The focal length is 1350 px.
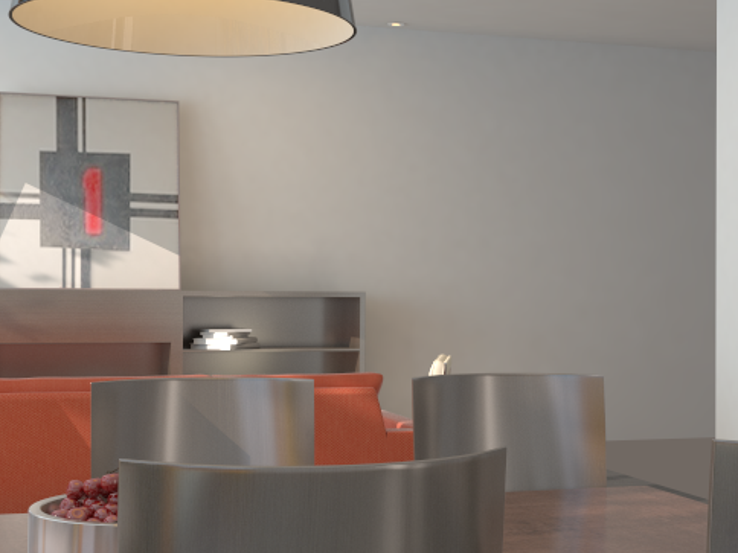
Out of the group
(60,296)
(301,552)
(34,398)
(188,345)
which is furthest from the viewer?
(188,345)

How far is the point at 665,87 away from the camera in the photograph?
10.7m

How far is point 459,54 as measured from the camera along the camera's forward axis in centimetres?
1030

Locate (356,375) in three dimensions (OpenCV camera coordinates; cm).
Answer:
(-5, 38, 516)

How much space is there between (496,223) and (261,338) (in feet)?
6.68

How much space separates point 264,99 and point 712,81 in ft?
12.1

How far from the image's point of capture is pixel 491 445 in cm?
321

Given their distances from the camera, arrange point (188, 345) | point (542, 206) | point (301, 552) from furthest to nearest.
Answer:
1. point (542, 206)
2. point (188, 345)
3. point (301, 552)

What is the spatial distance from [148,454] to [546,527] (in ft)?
3.02

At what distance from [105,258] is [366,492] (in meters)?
7.99

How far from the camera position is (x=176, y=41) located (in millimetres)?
2563

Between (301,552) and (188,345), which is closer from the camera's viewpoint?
(301,552)

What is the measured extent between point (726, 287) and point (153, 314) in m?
3.91

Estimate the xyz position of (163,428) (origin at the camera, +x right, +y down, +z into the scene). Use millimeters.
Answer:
(-447, 334, 3013)

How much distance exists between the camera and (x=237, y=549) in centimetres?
151

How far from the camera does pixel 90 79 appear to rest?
9610 mm

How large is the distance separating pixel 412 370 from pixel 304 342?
90 centimetres

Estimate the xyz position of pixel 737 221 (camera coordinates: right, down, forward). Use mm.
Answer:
(1875, -279, 6766)

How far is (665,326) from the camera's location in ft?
35.2

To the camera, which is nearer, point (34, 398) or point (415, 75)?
point (34, 398)

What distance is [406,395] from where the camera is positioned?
10.2 metres

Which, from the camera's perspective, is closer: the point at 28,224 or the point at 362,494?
the point at 362,494

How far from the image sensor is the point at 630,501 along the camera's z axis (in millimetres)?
2881
